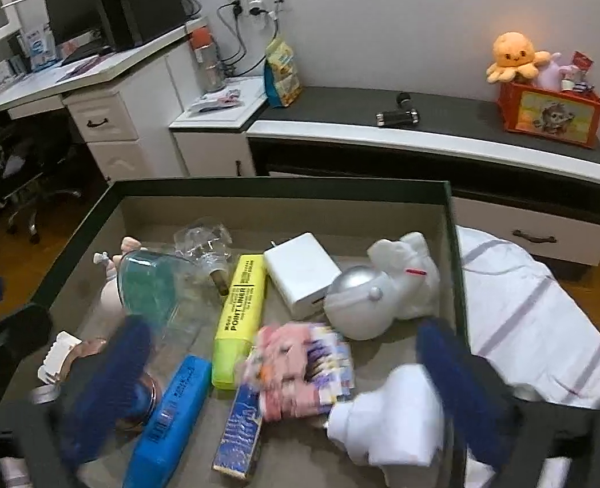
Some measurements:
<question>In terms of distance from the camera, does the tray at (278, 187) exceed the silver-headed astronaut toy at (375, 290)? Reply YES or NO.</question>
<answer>YES</answer>
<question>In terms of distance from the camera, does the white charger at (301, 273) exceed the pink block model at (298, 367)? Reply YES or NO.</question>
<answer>YES</answer>
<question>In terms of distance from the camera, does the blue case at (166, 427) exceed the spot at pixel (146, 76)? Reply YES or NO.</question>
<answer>NO</answer>
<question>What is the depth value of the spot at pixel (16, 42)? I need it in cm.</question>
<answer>Around 145.3 cm.</answer>
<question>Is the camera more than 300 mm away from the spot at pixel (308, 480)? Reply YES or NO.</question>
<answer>NO</answer>
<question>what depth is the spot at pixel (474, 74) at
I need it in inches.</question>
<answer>Maybe 39.0 in.</answer>
